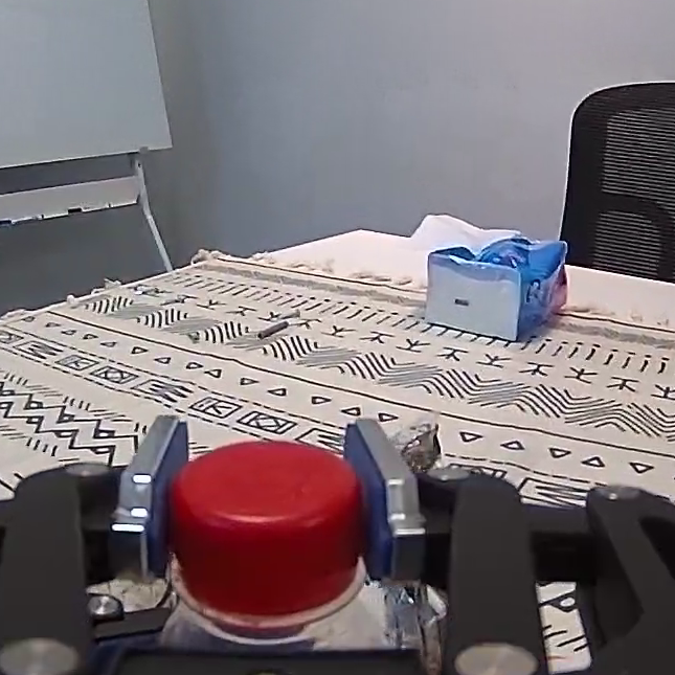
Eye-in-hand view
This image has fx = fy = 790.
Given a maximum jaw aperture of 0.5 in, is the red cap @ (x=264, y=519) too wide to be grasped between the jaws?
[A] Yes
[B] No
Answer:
A
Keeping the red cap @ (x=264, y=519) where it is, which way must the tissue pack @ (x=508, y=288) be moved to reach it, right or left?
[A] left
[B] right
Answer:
A
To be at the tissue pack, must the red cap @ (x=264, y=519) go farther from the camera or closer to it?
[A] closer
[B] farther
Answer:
B
